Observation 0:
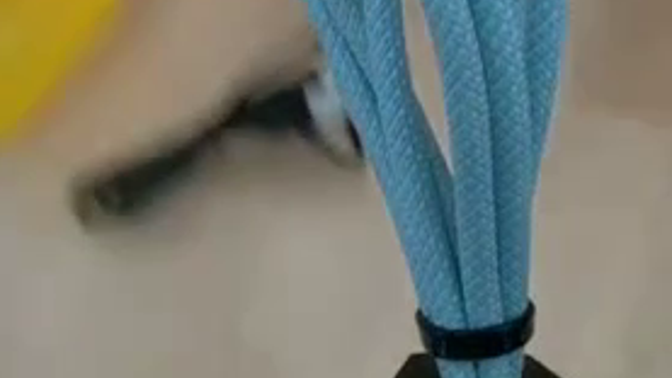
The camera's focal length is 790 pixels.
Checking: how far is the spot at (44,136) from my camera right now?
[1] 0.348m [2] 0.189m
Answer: [1]
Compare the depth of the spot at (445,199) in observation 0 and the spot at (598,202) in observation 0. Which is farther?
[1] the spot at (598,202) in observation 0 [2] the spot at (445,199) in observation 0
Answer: [1]
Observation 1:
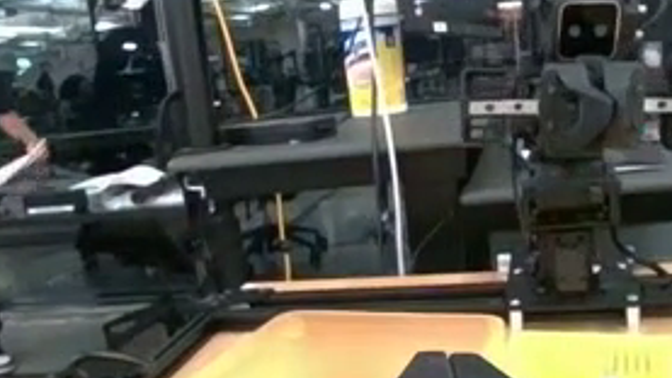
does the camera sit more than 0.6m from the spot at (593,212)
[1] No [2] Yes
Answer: [2]
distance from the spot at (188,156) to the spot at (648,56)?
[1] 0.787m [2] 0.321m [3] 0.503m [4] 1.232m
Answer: [1]
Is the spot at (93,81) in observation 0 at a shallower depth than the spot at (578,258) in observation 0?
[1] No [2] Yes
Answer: [1]
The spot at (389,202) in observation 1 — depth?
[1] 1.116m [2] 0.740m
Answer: [1]
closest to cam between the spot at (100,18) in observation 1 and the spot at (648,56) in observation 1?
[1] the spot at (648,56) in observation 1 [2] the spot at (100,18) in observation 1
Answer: [1]
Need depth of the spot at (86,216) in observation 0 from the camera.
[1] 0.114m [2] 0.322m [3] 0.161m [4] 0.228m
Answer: [2]
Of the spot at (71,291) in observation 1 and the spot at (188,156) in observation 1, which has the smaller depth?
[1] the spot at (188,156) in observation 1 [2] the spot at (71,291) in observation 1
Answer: [1]
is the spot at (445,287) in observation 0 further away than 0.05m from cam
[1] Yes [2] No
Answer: [1]
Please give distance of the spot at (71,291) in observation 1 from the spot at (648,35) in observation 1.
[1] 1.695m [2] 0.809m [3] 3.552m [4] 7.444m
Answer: [3]
